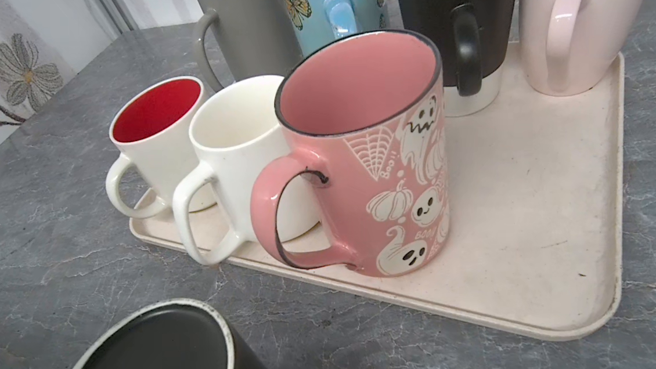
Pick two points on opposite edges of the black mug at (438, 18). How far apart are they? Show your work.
True span ~ 7.9 cm
Endpoints: (401, 12), (509, 30)
Span in pixels = sqrt((509 - 401)**2 + (30 - 12)**2) = 109 px
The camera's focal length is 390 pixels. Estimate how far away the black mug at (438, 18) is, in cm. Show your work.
Depth = focal length * true span / span in pixels = 390 * 7.9 / 109 = 28.3 cm
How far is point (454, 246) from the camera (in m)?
0.265
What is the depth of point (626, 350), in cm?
20.3
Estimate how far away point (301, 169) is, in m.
0.183
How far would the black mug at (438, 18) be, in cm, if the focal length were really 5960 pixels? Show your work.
Depth = focal length * true span / span in pixels = 5960 * 7.9 / 109 = 432.0 cm
